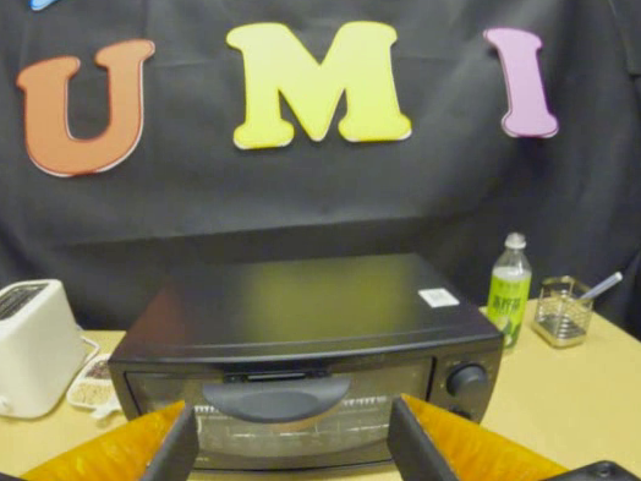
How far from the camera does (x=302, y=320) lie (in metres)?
0.330

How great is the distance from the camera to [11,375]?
358 mm

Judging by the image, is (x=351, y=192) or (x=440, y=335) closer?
(x=440, y=335)

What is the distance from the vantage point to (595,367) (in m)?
0.475

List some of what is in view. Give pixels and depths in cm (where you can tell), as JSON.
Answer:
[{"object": "white toaster", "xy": [18, 345], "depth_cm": 36.7}, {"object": "green-labelled bottle", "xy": [509, 290], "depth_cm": 52.3}, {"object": "wooden table", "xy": [601, 417], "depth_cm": 36.4}, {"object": "black toaster oven", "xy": [307, 350], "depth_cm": 28.2}, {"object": "round knob", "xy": [467, 378], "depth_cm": 28.5}, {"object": "clear glass container", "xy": [562, 310]}]

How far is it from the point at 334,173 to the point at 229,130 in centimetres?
21.3

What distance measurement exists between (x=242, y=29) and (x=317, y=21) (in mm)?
150

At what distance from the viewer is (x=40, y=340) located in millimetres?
416

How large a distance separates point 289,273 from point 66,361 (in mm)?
366

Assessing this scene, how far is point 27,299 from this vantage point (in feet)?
1.445

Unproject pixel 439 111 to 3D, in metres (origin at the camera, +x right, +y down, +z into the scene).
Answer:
(0.241, -0.296, 0.743)

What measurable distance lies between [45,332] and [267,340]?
0.358m

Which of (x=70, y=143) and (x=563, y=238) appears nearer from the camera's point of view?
(x=70, y=143)

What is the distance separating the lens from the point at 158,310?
35.7 cm

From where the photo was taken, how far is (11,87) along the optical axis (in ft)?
1.955

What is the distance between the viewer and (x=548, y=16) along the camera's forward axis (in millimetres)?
716

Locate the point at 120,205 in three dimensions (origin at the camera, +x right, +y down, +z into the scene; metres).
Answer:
(-0.370, -0.080, 0.678)

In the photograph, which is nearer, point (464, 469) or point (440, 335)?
point (464, 469)
